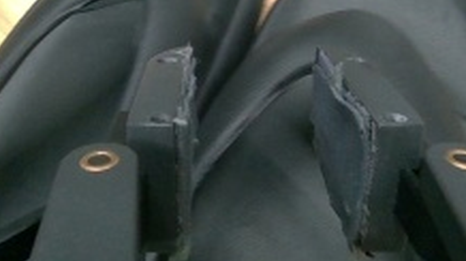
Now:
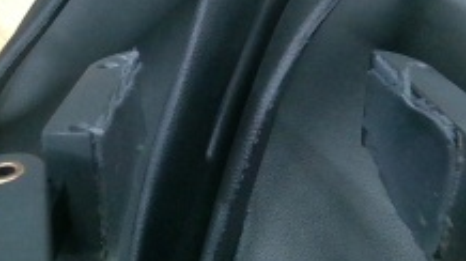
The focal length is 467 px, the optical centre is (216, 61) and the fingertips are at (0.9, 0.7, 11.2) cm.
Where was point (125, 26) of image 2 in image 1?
[66, 100]
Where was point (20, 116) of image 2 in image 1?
out of view
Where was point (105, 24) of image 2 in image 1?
[50, 96]
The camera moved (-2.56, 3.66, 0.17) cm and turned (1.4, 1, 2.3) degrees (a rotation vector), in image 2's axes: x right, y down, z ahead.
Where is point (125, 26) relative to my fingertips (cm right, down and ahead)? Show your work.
Same point in image 1: (66, 100)
Lens distortion: small
Without the rotation = (66, 100) rotated by (-1.4, -1, -2.3) degrees = (59, 118)
Shift in y = 118 - 26 = 92 px
Pixels from centre = 118 - 61 = 57 px
Depth = (focal length × move down - pixels from centre × move ahead) / shift = (467 × 3.66 - 57 × 0.17) / 92 = (1709.22 - 9.69) / 92 = 1699.53 / 92 = 18.5 cm
Right of the camera = (x - centre x) × depth / focal length = (125 - 216) × 18.5 / 467 = -3.6 cm
Down from the camera = (y - centre y) × depth / focal length = (26 - 61) × 18.5 / 467 = -1.4 cm
From the fingertips = (right, down, depth) - fingertips = (-3.6, -1.4, 18.5) - (0.9, 0.7, 11.2) = (-4.5, -2.1, 7.3) cm
Between the fingers? no
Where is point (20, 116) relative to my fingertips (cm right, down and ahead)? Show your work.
Same point in image 1: out of view, so can't triangulate
Estimated depth ≈ 18.4 cm
Right of the camera = (x - centre x) × depth / focal length = (20 - 216) × 18.4 / 467 = -7.7 cm
Down from the camera = (y - centre y) × depth / focal length = (116 - 61) × 18.4 / 467 = 2.2 cm
From the fingertips = (right, down, depth) - fingertips = (-7.7, 2.2, 18.4) - (0.9, 0.7, 11.2) = (-8.6, 1.5, 7.2) cm
Between the fingers? no
